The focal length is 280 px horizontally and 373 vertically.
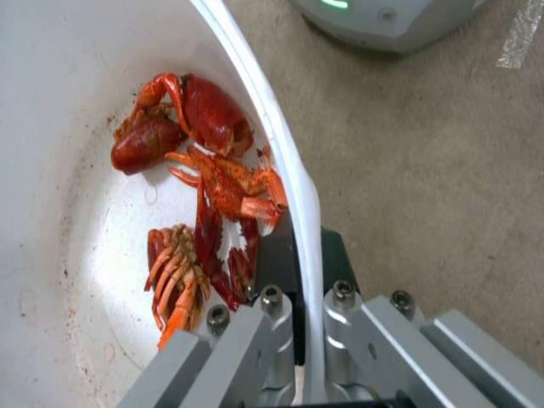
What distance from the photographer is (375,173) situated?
2.352 feet

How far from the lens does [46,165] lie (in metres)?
0.185

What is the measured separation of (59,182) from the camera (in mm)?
192

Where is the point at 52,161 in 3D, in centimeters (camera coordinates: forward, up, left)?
(18.6, 2.2, 14.8)

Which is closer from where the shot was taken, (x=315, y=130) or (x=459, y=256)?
(x=459, y=256)

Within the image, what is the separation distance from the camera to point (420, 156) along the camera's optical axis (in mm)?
676

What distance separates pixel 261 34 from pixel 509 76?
2.088ft

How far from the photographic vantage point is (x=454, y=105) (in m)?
0.644

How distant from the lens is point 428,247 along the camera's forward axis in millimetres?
664

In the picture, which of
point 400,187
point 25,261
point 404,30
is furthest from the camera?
point 400,187

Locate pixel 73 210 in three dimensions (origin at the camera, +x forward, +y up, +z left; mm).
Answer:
(202, -3, 145)

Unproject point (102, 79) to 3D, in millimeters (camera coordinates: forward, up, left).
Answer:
(174, 59, 107)

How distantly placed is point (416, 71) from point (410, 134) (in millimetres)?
115

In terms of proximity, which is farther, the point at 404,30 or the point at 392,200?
the point at 392,200

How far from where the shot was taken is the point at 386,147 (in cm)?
70.9

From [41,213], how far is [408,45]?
0.681 m

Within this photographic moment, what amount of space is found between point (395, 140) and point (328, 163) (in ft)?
0.569

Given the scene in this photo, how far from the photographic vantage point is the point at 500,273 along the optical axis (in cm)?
61.1

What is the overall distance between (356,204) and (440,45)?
342 mm

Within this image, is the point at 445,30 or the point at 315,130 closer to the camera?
the point at 445,30

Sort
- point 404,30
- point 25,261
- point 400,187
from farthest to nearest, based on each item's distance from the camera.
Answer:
1. point 400,187
2. point 404,30
3. point 25,261

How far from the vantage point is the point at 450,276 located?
0.645 m

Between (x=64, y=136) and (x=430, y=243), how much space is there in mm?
715
